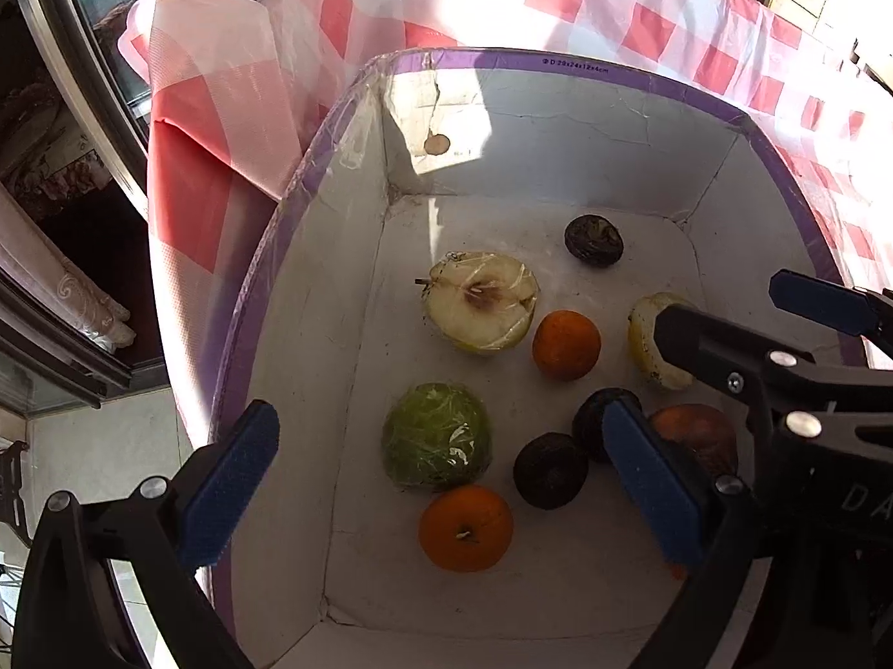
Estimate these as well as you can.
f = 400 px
**Is it the red-and-white checked plastic cloth or the small orange seen at (x=467, y=527) that's farther from the camera?**
the small orange

**How wide does the small dark shrivelled fruit seen at (x=592, y=239) measure, in cm?**
~3.9 cm

